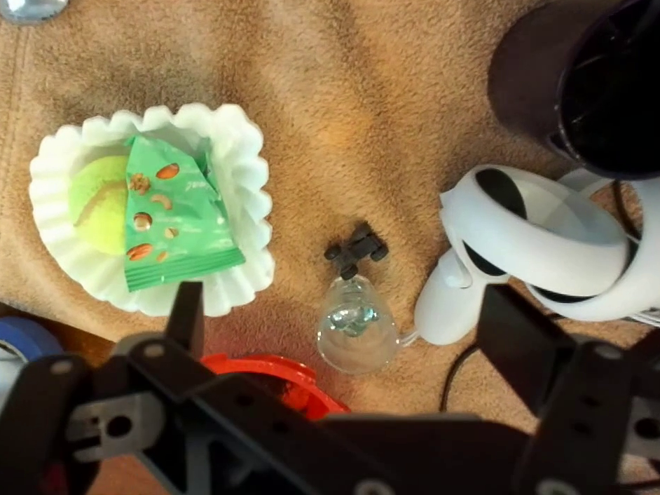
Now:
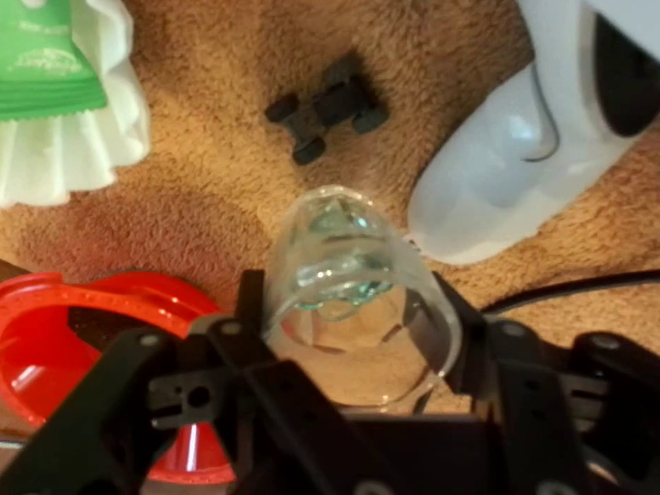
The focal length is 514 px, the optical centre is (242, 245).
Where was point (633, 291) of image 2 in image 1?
hidden
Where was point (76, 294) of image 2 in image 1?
[234, 363]
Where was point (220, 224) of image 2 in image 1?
[301, 318]
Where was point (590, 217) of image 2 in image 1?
hidden
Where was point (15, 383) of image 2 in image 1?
hidden
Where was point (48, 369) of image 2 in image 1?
hidden
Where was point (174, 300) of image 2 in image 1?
[284, 363]
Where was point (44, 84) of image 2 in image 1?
[220, 255]
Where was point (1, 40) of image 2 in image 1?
[205, 239]
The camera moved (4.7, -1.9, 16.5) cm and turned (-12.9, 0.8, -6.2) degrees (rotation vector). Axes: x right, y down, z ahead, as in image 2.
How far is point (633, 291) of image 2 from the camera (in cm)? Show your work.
Match in image 1: hidden, so can't triangulate
Depth by eye: about 20.4 cm
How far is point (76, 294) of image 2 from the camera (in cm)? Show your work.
Match in image 1: (234, 363)
Lens distortion: small
Without the rotation = (234, 363) rotated by (12.9, -0.8, 6.2) degrees = (221, 244)
Shift in x = 221 - 76 = 145 px
Pixels from centre = 221 - 242 = -21 px
Depth = (focal length * move right - pixels from centre * move ahead) / shift = (514 * 4.7 - (-21) * 16.5) / 145 = (2415.8 - (-346.5)) / 145 = 2762.3 / 145 = 19.1 cm
